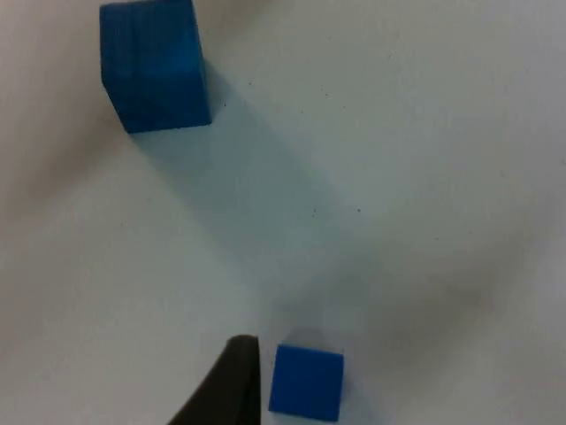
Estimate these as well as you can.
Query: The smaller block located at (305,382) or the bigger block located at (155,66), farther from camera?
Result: The bigger block.
